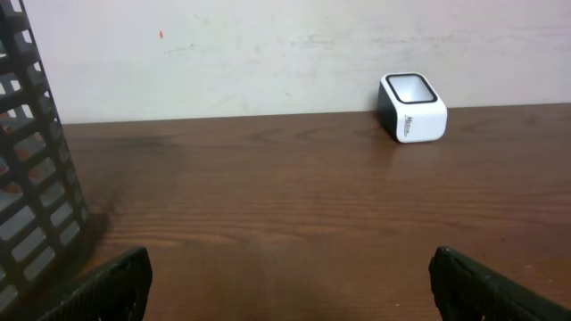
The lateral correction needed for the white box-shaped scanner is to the right.
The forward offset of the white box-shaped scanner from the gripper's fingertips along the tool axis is 15.6 in.
